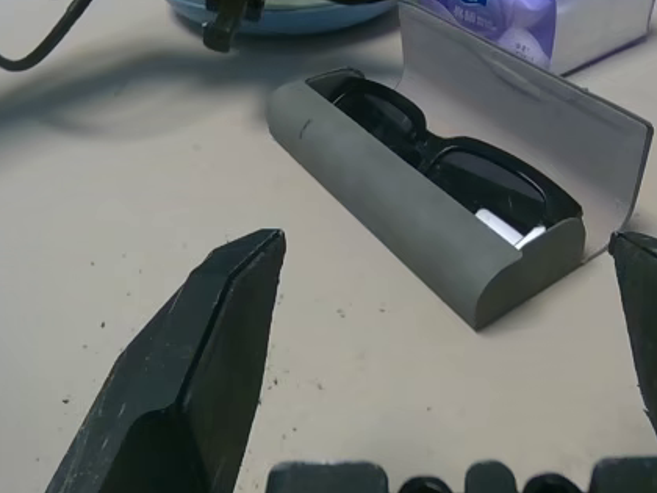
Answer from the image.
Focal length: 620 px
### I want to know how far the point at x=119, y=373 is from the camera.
84 mm

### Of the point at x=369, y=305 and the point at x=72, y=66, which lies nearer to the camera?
the point at x=369, y=305

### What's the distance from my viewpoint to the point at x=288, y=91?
281 mm

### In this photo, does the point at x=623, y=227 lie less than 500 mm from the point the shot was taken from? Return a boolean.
true

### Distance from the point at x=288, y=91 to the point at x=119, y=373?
216 mm

